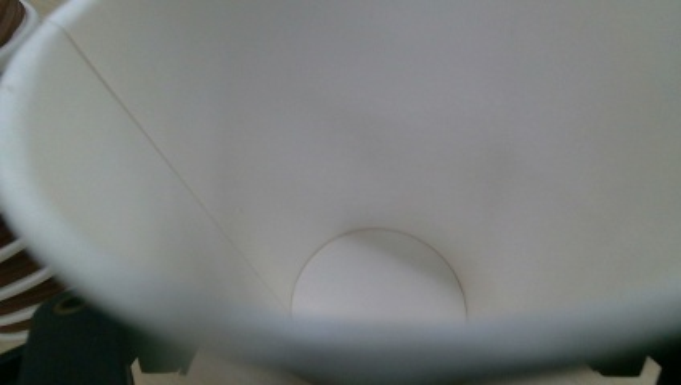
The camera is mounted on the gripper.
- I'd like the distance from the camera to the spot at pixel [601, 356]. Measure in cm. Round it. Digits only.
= 7
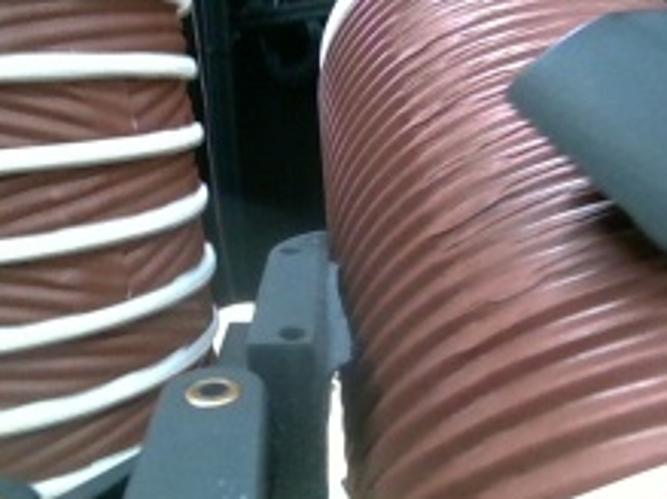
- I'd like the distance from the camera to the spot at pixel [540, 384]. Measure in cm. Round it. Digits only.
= 6
